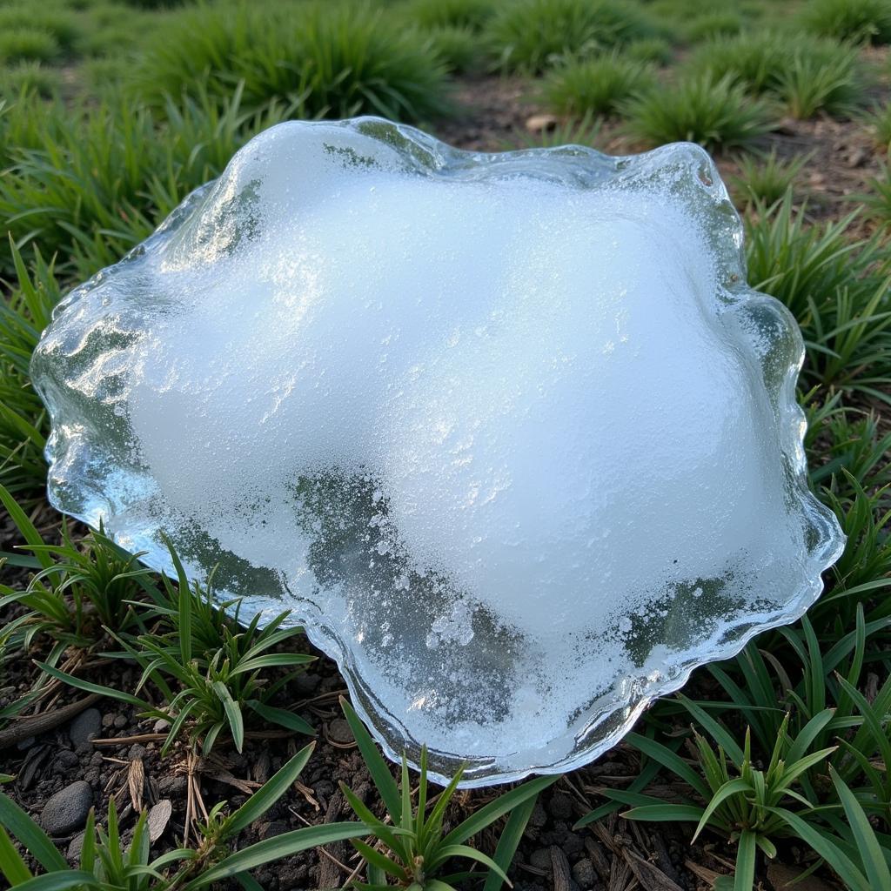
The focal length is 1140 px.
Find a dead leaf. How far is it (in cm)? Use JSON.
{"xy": [137, 783], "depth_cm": 63.6}
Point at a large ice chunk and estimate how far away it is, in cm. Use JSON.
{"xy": [451, 430], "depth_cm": 60.9}
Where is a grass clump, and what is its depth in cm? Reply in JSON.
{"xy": [787, 69], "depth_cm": 130.5}
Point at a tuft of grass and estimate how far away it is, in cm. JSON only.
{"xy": [202, 671], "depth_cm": 65.3}
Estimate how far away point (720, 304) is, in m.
0.714
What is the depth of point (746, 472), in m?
0.619
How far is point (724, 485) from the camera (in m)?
0.609
